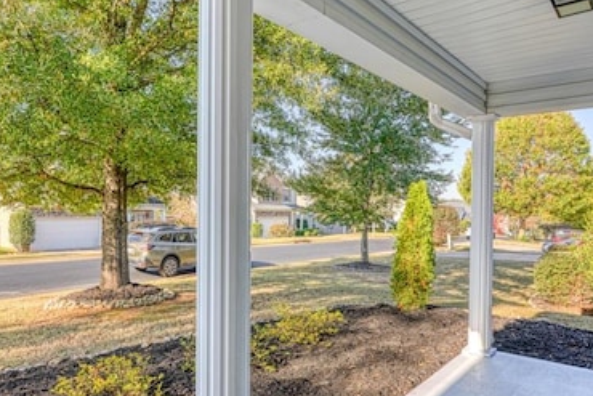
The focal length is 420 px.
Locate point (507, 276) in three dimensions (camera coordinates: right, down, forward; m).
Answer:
(4.66, 1.78, 9.69)

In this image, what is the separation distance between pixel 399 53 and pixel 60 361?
3.84 meters

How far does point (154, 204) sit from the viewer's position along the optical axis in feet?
32.1

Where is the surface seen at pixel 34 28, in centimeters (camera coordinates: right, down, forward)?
(-260, -167, 402)

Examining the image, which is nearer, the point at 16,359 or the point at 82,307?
the point at 16,359

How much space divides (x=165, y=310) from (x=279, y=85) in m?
3.65

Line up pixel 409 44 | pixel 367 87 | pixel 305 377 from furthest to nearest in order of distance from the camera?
pixel 367 87 > pixel 305 377 > pixel 409 44

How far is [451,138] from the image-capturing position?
35.9 ft

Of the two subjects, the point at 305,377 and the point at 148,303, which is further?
the point at 148,303

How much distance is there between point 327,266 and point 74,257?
21.1ft

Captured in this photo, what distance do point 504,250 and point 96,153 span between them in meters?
13.1

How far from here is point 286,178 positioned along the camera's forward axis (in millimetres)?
9312

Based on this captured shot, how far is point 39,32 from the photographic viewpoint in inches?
159

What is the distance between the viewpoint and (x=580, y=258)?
6.67m

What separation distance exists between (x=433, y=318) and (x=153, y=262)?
19.0 feet

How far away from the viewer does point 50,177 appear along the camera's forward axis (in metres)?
5.57

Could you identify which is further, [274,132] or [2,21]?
[274,132]

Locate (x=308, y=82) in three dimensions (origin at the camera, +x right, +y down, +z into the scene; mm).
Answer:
(166, -1914, 7133)

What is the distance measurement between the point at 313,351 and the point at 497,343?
2178mm

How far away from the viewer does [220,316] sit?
1.44 metres

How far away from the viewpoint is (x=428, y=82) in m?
3.16

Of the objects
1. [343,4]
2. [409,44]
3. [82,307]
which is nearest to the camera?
[343,4]

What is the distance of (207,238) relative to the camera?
1443mm
